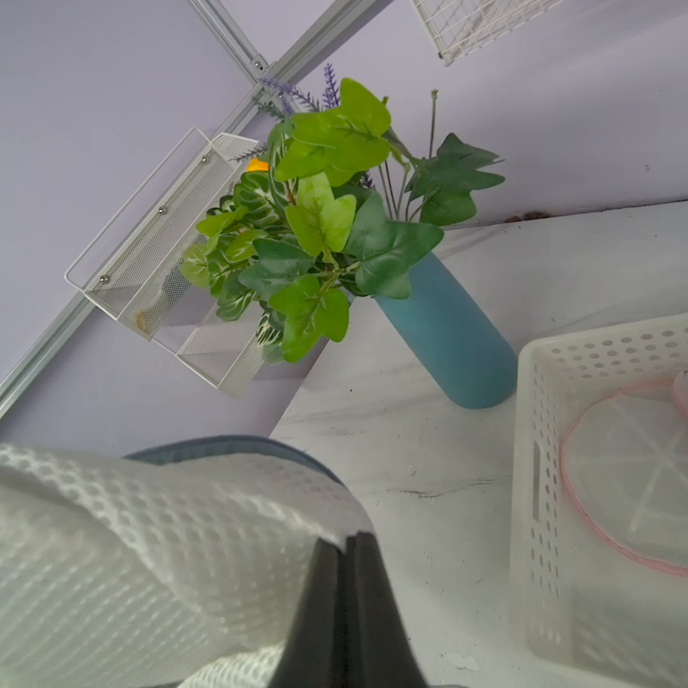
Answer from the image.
1. The blue vase is where the white basket at x=614, y=620 has to end up. Which way does it move, left or right?
left
2. So the gripper's too close to the white basket at x=614, y=620 — which way should it move in the image, up or down?
up
3. Up or down in the image: which way must the white basket at x=614, y=620 move to reach the blue vase?
up
